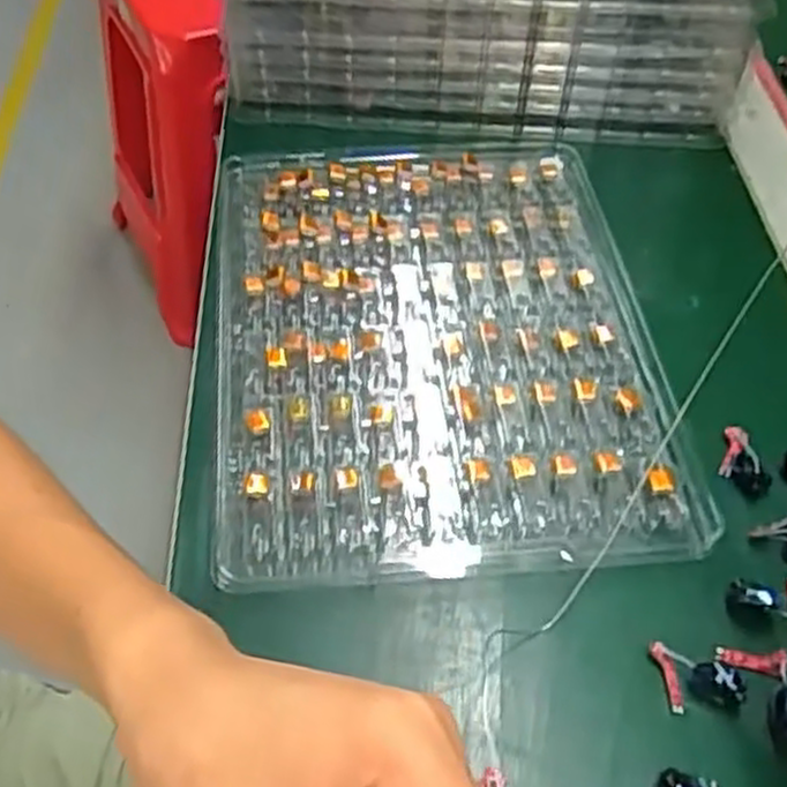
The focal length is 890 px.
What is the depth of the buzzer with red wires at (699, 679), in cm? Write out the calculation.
Opposite edges: (647, 655), (746, 688)
Real size ≈ 3.7 cm
Size in the image = √((746 − 647)² + (688 − 655)²) = 104 px
Distance = focal length × real size / size in the image = 890 × 3.7 / 104 = 31.7 cm
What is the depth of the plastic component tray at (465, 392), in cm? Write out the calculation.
Opposite edges: (213, 519), (722, 519)
Real size ≈ 23.8 cm
Size in the image = 722 − 213 = 509 px
Distance = focal length × real size / size in the image = 890 × 23.8 / 509 = 41.6 cm
